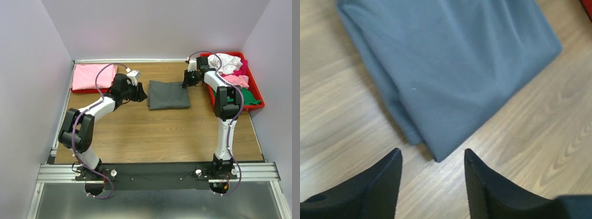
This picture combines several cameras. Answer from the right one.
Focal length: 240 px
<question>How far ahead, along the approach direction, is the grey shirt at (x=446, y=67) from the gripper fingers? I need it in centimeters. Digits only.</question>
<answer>12.3</answer>
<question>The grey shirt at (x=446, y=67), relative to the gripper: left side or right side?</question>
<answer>right</answer>
